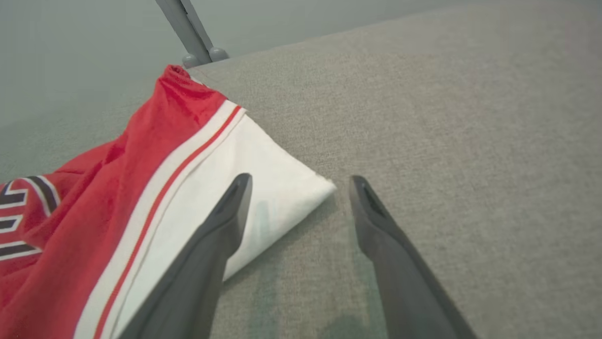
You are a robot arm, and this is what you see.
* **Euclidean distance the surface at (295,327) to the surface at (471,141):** 14.8 centimetres
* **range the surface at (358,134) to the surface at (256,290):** 11.7 centimetres
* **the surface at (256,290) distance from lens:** 12.8 centimetres
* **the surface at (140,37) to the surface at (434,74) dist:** 61.5 centimetres
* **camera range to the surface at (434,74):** 19.6 centimetres
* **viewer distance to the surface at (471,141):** 15.3 centimetres
